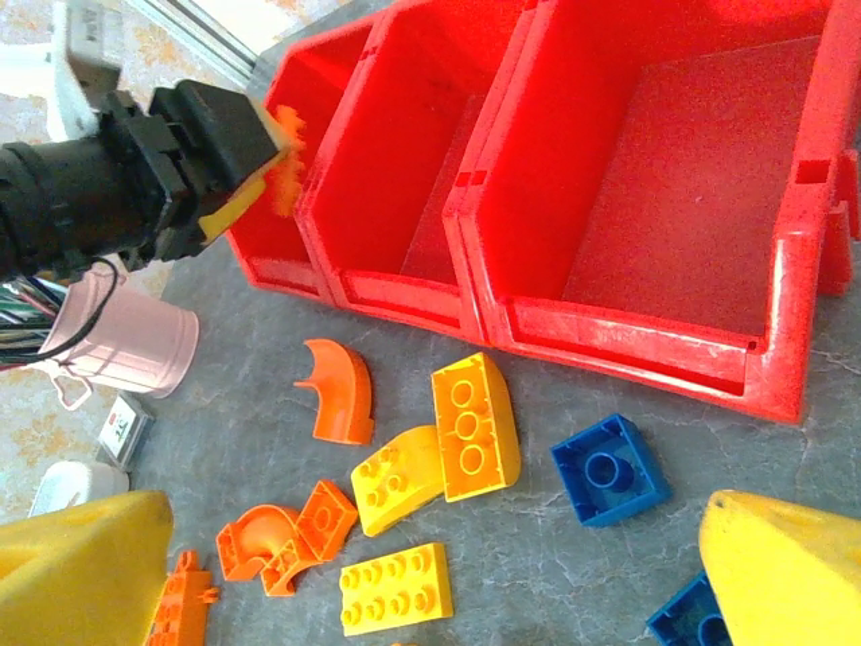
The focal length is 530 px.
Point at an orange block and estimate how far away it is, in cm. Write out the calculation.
Pixel: (327, 518)
Edge pixels: (311, 547), (341, 493)
Span in pixels = sqrt((341 - 311)^2 + (547 - 493)^2) = 62 px
Real span ≈ 3.5 cm
Distance = focal length * real span / span in pixels = 530 * 3.5 / 62 = 29.9 cm
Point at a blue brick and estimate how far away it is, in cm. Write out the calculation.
Pixel: (611, 474)
Edge pixels: (587, 430), (630, 516)
Span in pixels = sqrt((630 - 587)^2 + (516 - 430)^2) = 96 px
Real span ≈ 3.5 cm
Distance = focal length * real span / span in pixels = 530 * 3.5 / 96 = 19.3 cm
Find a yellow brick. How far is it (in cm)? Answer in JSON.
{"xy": [401, 588], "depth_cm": 25.1}
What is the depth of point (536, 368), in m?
0.258
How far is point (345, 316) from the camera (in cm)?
36.9
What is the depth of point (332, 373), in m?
0.330
